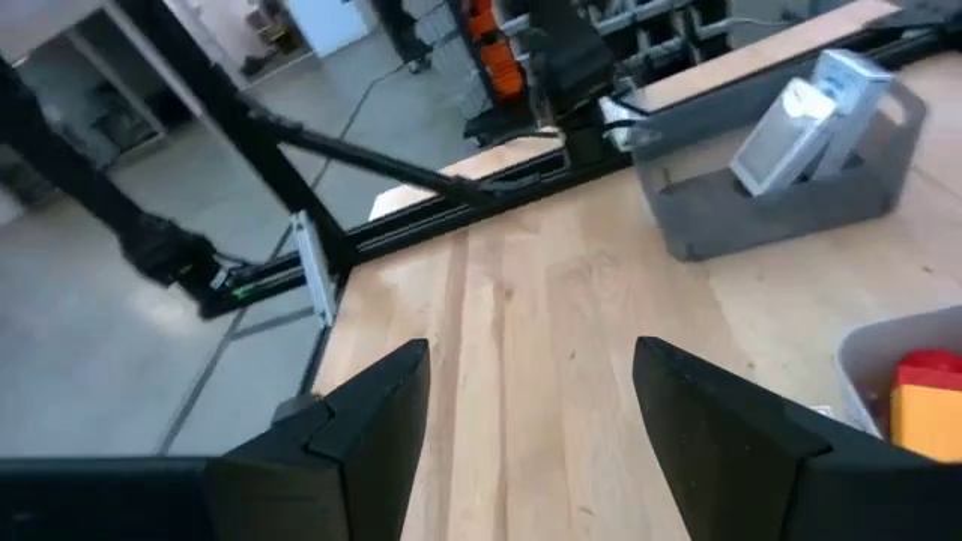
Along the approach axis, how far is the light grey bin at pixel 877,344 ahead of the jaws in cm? 12.4 cm.
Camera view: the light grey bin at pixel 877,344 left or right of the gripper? Right.
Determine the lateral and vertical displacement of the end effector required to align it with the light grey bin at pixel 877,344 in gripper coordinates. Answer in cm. Right: 19.2 cm; down: 6.6 cm.
